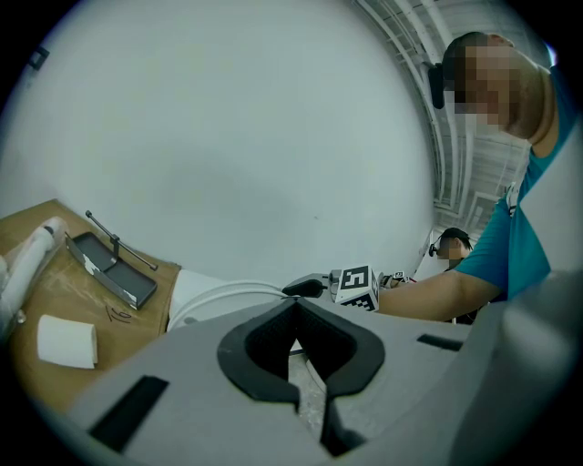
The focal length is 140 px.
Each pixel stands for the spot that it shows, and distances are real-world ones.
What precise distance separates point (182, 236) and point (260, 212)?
0.27 metres

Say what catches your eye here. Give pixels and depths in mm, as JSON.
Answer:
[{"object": "seat", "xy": [219, 297], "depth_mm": 255}]

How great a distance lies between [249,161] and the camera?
0.40 meters

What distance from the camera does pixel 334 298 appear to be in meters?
0.24

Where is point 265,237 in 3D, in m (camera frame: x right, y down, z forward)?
(-0.106, 0.021, 0.511)

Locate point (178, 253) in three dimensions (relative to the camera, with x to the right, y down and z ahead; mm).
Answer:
(-381, 73, 378)

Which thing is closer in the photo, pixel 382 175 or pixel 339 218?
pixel 339 218

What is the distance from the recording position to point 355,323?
0.06 m

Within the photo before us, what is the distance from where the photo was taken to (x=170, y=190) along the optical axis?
0.32 m

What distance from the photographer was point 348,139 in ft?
1.79

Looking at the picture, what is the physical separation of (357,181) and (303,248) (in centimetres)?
44.3

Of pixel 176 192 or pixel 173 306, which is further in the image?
pixel 176 192

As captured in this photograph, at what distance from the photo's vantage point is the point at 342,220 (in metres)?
0.68

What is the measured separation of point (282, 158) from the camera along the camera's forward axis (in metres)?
0.45

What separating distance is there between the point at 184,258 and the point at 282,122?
1.883 ft

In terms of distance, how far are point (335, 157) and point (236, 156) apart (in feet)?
1.34

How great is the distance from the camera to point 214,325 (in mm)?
59

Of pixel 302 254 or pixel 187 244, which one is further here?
pixel 302 254
